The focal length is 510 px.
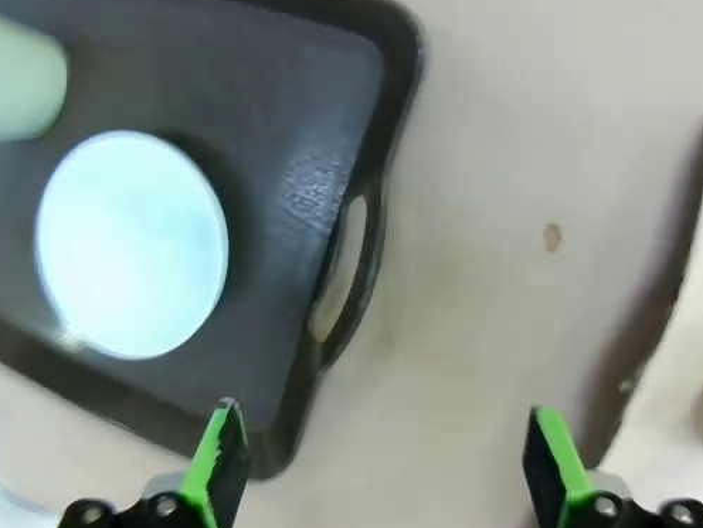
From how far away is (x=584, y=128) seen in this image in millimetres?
259

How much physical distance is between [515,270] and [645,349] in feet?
0.33

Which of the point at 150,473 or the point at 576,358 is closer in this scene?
the point at 576,358

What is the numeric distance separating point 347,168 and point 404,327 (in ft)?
0.31

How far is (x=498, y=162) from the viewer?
0.883 ft

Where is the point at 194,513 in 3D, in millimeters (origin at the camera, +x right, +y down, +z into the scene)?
(-33, 51, 94)

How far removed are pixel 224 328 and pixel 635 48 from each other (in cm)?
29.4

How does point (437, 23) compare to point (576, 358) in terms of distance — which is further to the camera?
point (576, 358)

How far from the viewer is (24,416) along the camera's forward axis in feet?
1.14

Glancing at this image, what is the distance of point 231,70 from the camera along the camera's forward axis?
0.27m

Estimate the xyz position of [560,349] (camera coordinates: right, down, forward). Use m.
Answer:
(0.124, 0.051, 0.285)

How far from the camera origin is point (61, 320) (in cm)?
31.8

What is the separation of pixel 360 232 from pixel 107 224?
136mm

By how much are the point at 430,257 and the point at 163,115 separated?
0.18 m

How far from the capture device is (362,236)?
28.1 cm

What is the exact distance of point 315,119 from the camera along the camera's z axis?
0.27 m

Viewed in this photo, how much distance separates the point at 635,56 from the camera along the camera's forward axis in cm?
24.6

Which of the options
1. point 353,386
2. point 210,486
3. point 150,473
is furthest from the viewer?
point 150,473

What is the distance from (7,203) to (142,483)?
0.745 feet

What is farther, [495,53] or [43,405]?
[43,405]

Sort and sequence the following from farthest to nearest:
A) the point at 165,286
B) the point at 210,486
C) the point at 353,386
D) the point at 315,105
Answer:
the point at 353,386 > the point at 315,105 > the point at 165,286 > the point at 210,486

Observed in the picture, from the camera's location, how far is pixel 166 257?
0.24 meters

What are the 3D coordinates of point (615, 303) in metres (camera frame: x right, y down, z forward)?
(0.155, 0.023, 0.275)
